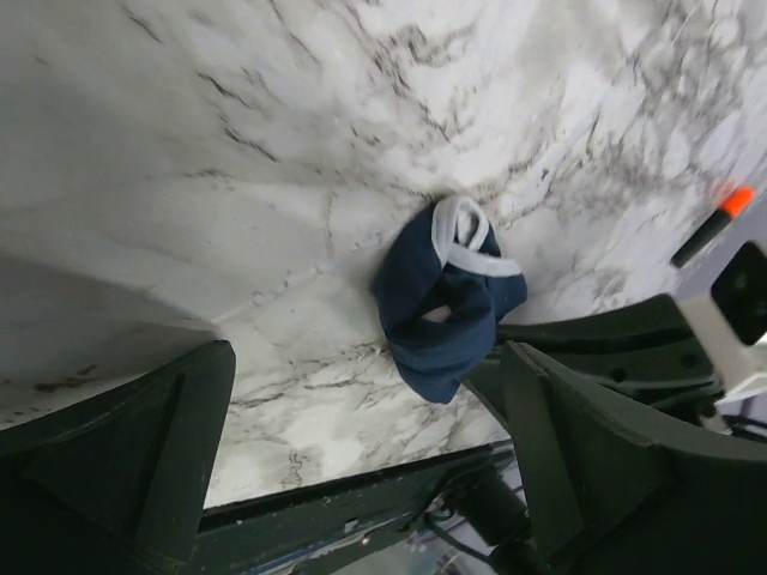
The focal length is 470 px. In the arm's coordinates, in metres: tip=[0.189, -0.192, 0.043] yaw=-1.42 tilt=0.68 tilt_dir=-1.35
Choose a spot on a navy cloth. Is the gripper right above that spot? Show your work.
Navy cloth: pixel (435, 352)
Spot straight below the gripper: (311, 294)
Gap right in the image ≈ 0.032 m
Gap up in the image ≈ -0.027 m
Image right, in the arm's axes = (cos(yaw), sin(yaw)) = (cos(-1.42), sin(-1.42)) = (0.150, -0.989)
Image up, in the arm's axes = (-sin(yaw), cos(yaw)) = (0.989, 0.150)
Move = gap right · image right + gap up · image up = 0.032 · (0.150, -0.989) + (-0.027) · (0.989, 0.150) = (-0.022, -0.036) m
New position = tip + move = (0.189, -0.192) + (-0.022, -0.036) = (0.167, -0.228) m
Length of the move = √((-0.022)² + (-0.036)²) = 0.042 m
Lined up (within 0.02 m)? 0.042 ≥ 0.02, so no
